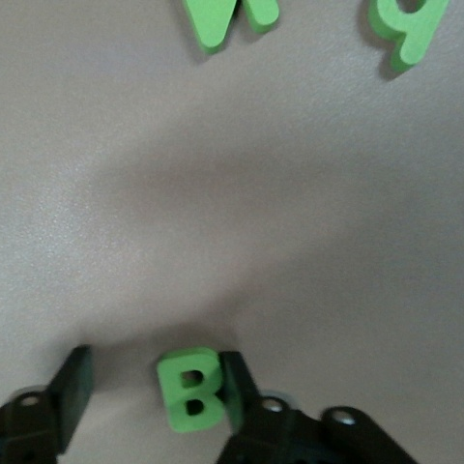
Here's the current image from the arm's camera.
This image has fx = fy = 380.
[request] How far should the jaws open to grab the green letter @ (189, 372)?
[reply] 0.023 meters.
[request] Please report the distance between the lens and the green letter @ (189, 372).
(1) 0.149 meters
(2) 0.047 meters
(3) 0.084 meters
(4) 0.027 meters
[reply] (1) 0.149 meters
